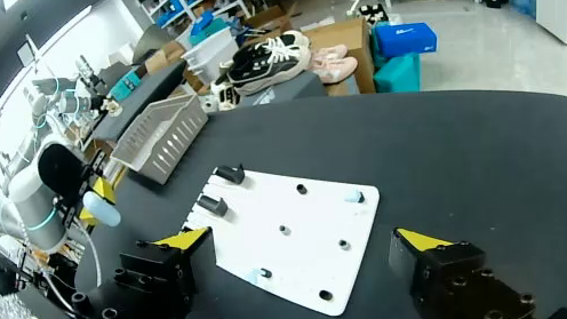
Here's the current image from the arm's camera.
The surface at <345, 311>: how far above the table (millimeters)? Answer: 0 millimeters
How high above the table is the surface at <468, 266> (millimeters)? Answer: 182 millimeters
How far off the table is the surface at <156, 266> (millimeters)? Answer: 219 millimeters
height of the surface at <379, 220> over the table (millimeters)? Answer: 0 millimeters
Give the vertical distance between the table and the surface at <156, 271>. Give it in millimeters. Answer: 217 millimeters
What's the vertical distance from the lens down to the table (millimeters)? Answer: 264 millimeters
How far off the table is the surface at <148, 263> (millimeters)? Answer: 220 millimeters
